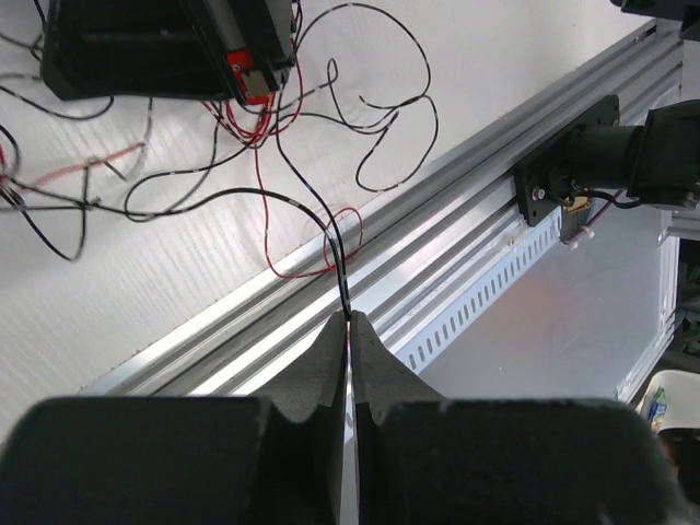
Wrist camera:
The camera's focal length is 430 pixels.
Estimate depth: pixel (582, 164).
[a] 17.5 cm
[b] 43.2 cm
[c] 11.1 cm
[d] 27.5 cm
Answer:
b
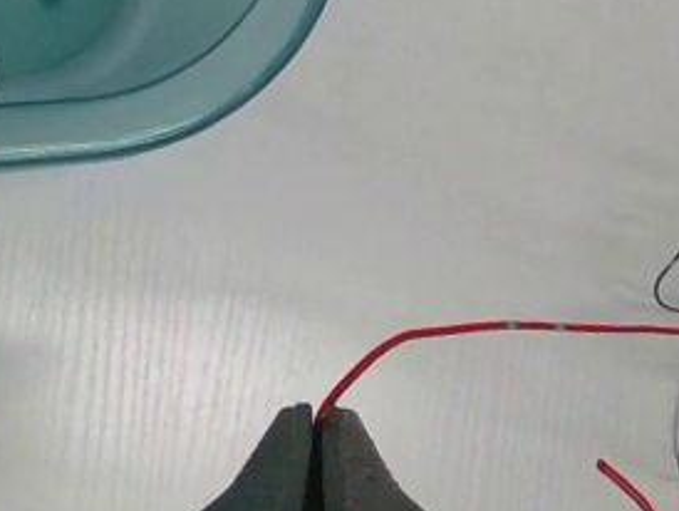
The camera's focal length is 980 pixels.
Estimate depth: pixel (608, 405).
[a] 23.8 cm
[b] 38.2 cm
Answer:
b
